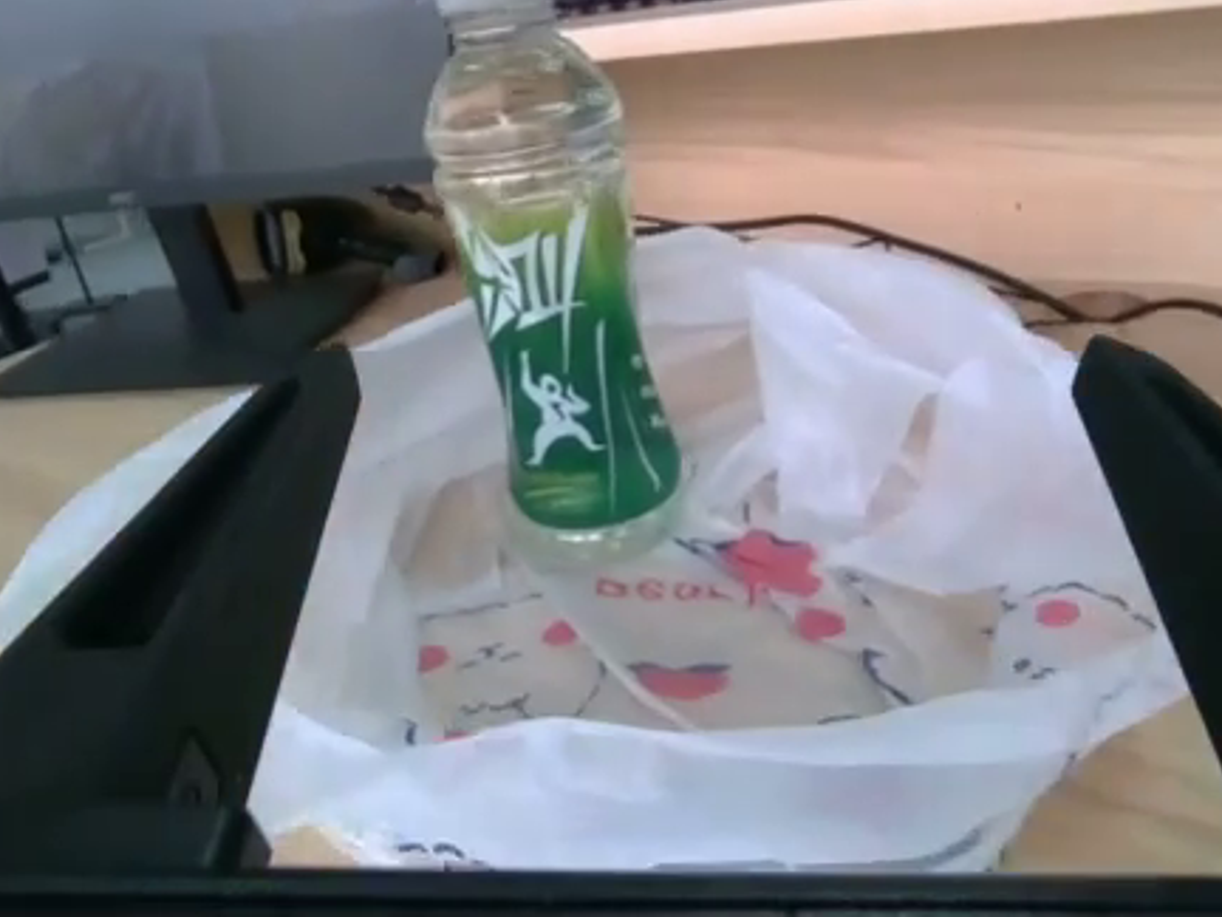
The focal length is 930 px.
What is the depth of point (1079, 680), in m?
0.217
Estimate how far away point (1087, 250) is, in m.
0.531
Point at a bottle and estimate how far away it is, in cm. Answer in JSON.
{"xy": [524, 114], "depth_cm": 28.8}
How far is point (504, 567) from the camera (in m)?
0.362
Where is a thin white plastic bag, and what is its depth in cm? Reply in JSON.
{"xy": [813, 691], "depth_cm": 28.2}
